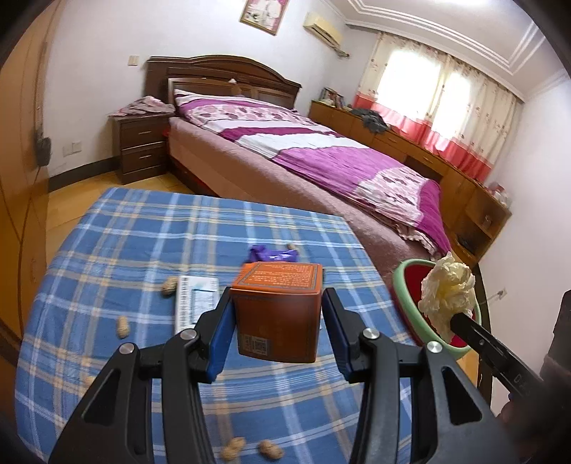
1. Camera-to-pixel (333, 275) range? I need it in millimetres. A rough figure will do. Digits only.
357
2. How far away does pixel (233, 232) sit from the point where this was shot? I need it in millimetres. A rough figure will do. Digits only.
374
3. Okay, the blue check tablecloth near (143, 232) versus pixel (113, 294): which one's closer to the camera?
pixel (113, 294)
